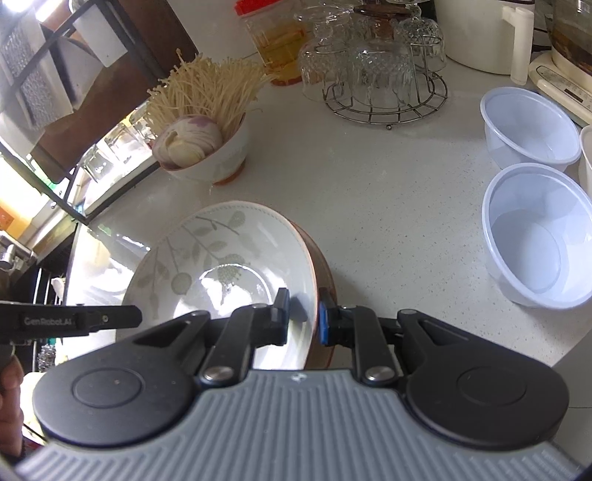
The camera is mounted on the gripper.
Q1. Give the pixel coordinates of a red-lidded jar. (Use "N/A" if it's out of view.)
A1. (274, 41)

